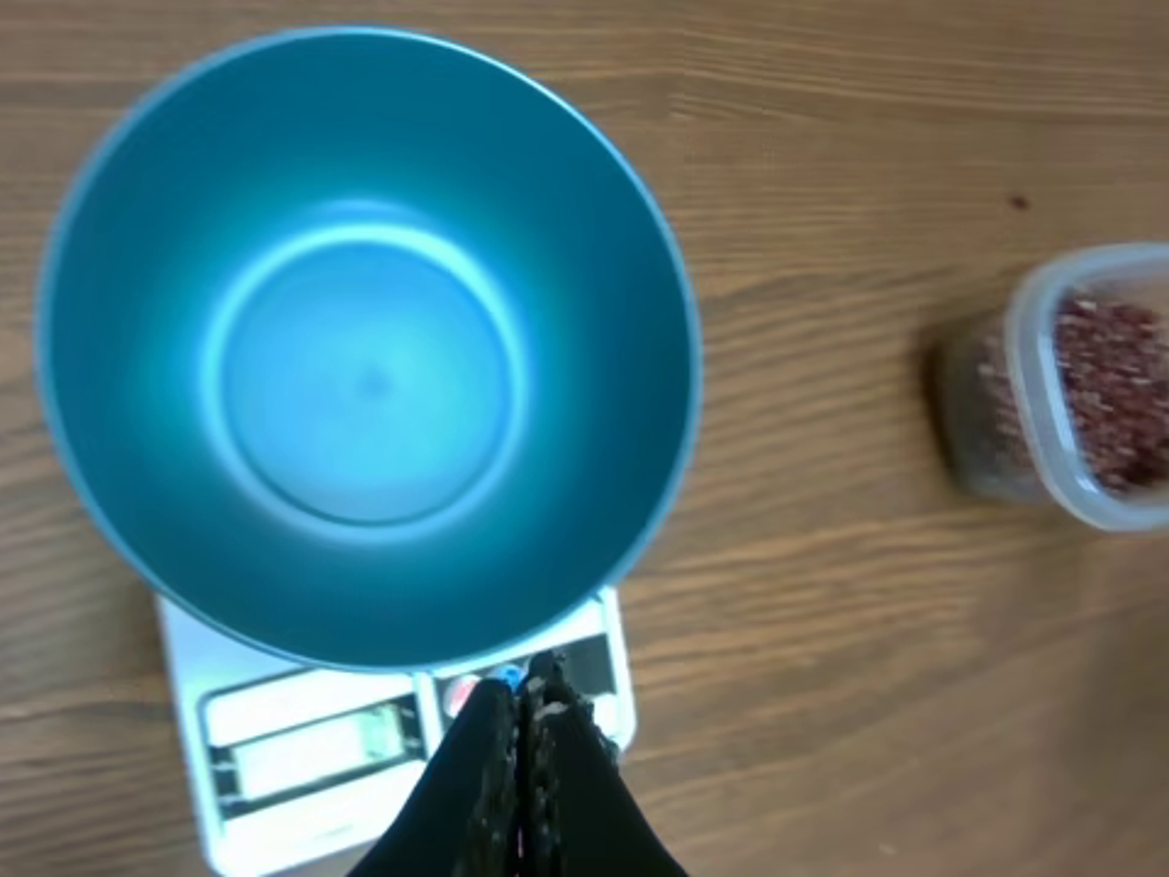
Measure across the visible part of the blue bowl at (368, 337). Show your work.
Physical size ≈ 16.5 cm
Opposite edges: (58, 449), (673, 244)
Size in the image = √((673 − 58)² + (449 − 244)²) = 648 px
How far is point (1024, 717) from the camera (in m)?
0.380
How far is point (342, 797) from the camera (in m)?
0.259
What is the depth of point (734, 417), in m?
0.350
